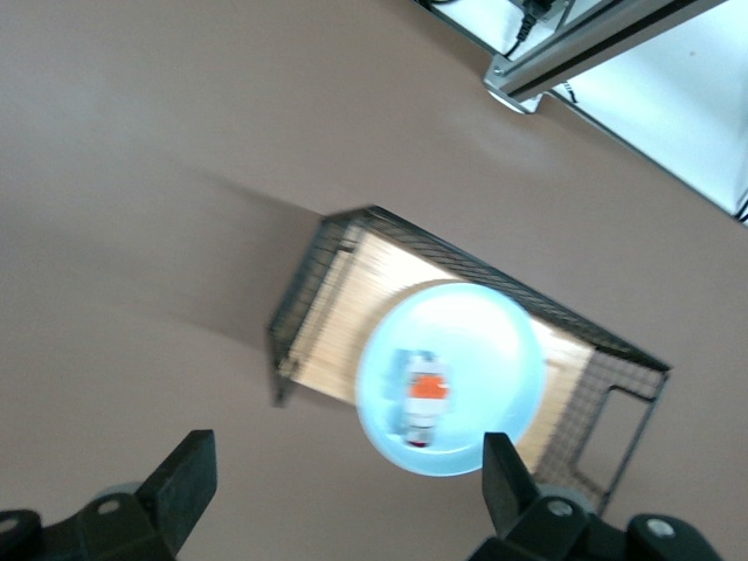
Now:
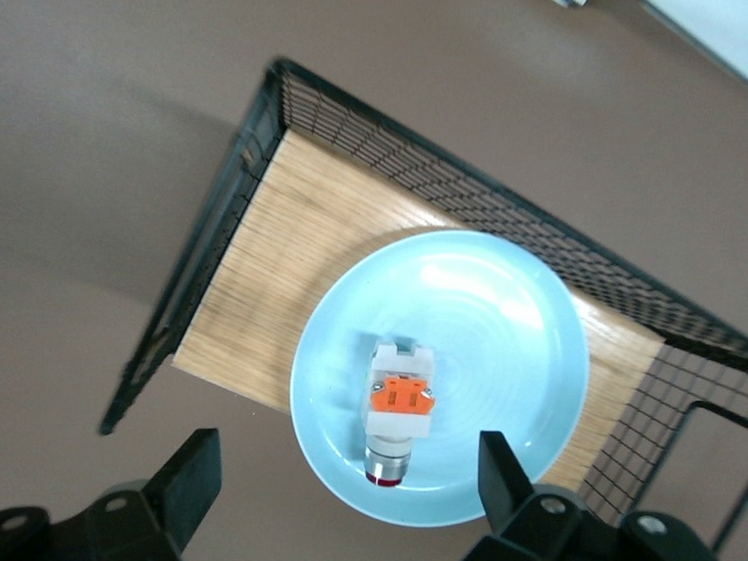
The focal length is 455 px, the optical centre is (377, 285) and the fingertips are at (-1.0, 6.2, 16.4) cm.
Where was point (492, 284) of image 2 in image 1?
[482, 316]
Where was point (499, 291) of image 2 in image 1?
[486, 320]
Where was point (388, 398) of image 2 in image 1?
[418, 389]
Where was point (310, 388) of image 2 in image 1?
[368, 386]
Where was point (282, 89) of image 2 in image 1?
[368, 215]
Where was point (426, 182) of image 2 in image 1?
[440, 256]
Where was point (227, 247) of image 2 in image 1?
[314, 297]
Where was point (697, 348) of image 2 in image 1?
[613, 351]
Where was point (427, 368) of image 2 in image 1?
[442, 370]
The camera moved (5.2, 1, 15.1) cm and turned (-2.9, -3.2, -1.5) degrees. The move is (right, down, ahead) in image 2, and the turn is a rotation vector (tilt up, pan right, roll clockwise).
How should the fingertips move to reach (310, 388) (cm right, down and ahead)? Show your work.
Same point in image 1: (368, 386)
Lens distortion: small
With the camera's turn undone = (368, 386) rotated by (2.9, 3.2, 1.5) degrees = (391, 362)
Disparity in x = 391 - 310 = 81 px
Pixels from centre = 391 - 377 = 14 px
Depth = (focal length * move right - pixels from centre * move ahead) / disparity = (455 * 5.2 - 14 * 15.1) / 81 = (2366 - 211.4) / 81 = 2154.6 / 81 = 26.6 cm
Right of the camera = (x - centre x) * depth / focal length = (310 - 377) * 26.6 / 455 = -3.9 cm
Down from the camera = (y - centre y) * depth / focal length = (388 - 285) * 26.6 / 455 = 6.0 cm
Offset = (right, down, depth) - fingertips = (-3.9, 6.0, 26.6) - (-1.0, 6.2, 16.4) = (-2.9, -0.2, 10.2) cm
Between the fingers? no
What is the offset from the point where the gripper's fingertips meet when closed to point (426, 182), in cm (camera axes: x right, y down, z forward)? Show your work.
Same point in image 1: (440, 256)
Lens distortion: small
With the camera's turn undone = (440, 256) rotated by (2.9, 3.2, 1.5) degrees = (468, 234)
Disparity in y = 234 - 182 = 52 px
Pixels from centre = 234 - 285 = -51 px
Depth = (focal length * move down - pixels from centre * move ahead) / disparity = (455 * 1 - (-51) * 15.1) / 52 = (455 - (-770.1)) / 52 = 1225.1 / 52 = 23.6 cm
Right of the camera = (x - centre x) * depth / focal length = (426 - 377) * 23.6 / 455 = 2.5 cm
Down from the camera = (y - centre y) * depth / focal length = (182 - 285) * 23.6 / 455 = -5.3 cm
Offset = (right, down, depth) - fingertips = (2.5, -5.3, 23.6) - (-1.0, 6.2, 16.4) = (3.5, -11.5, 7.2) cm
Between the fingers? no
